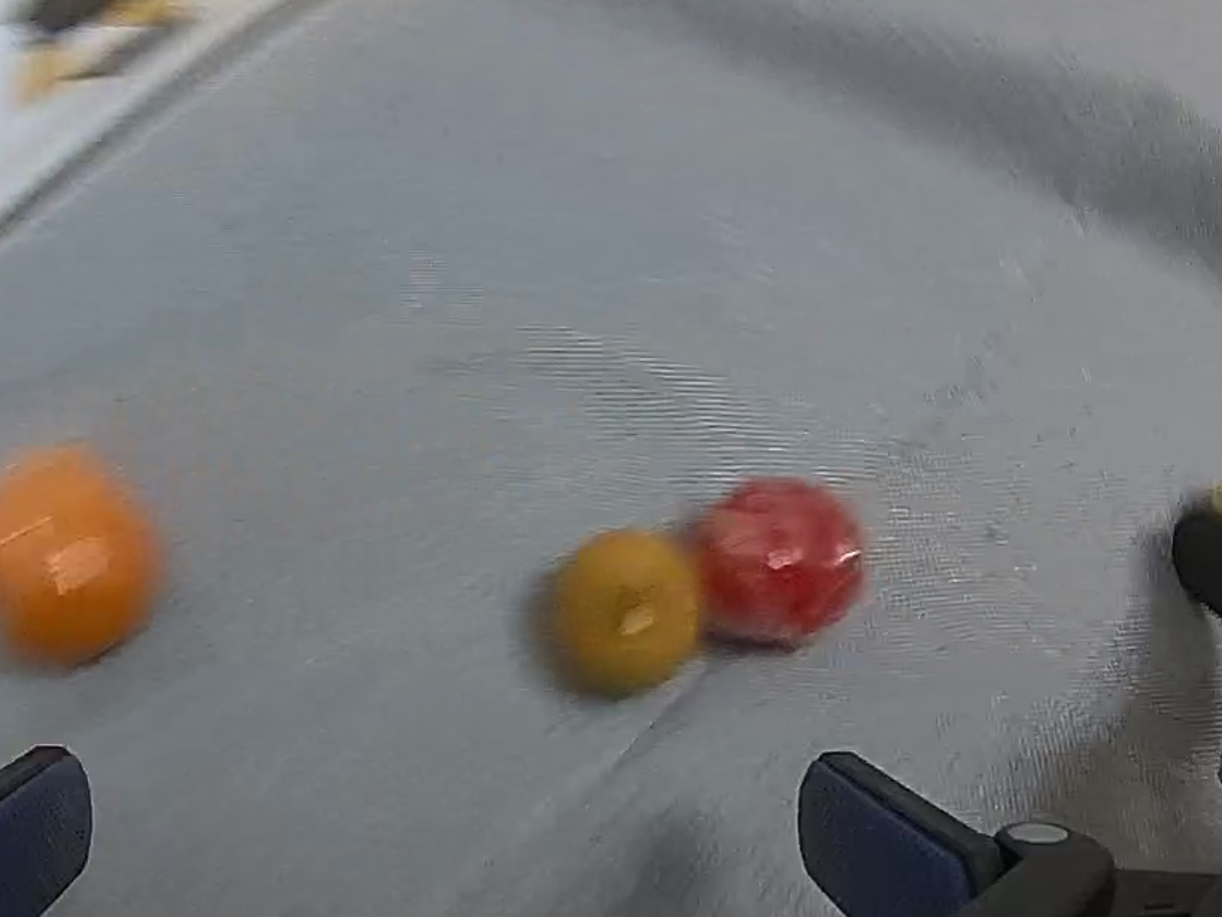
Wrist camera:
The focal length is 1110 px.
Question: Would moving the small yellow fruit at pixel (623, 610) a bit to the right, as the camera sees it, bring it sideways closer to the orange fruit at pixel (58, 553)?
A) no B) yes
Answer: A)

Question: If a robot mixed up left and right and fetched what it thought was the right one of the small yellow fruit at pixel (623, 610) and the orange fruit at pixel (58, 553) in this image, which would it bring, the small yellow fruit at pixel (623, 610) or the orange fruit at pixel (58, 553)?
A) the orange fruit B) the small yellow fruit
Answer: A)

